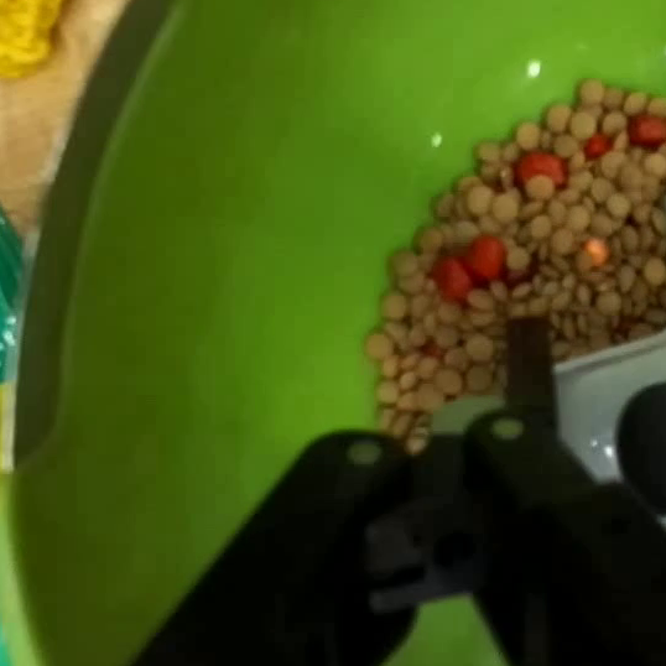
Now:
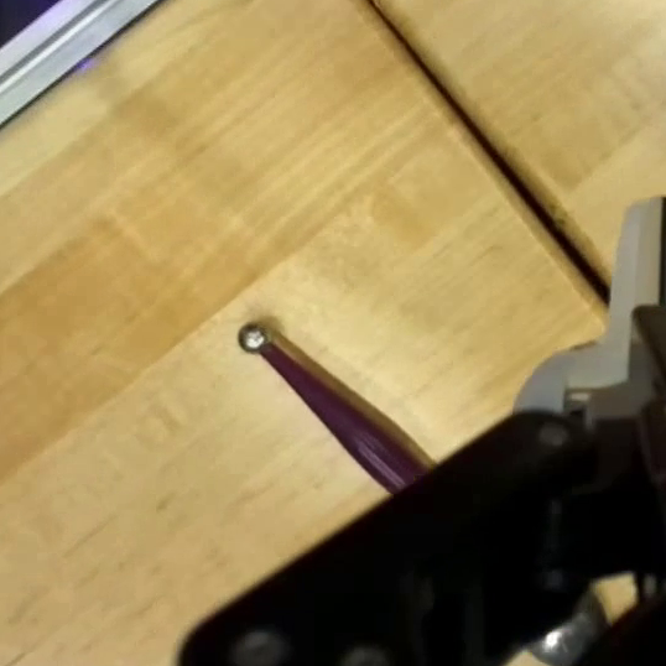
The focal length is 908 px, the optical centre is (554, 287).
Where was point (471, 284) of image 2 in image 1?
out of view
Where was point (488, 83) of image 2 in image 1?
out of view
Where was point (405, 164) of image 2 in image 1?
out of view
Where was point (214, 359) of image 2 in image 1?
out of view
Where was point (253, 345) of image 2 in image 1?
out of view
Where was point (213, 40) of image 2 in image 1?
out of view
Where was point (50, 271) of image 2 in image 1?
out of view
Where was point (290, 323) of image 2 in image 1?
out of view
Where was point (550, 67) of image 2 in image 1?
out of view
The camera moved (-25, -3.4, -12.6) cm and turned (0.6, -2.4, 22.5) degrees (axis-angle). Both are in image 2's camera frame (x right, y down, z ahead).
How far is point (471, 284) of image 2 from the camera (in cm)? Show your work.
Same point in image 1: out of view, so can't triangulate
Depth by eye ≈ 32.6 cm
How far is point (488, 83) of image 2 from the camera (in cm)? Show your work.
Same point in image 1: out of view, so can't triangulate
Depth by eye ≈ 32.5 cm
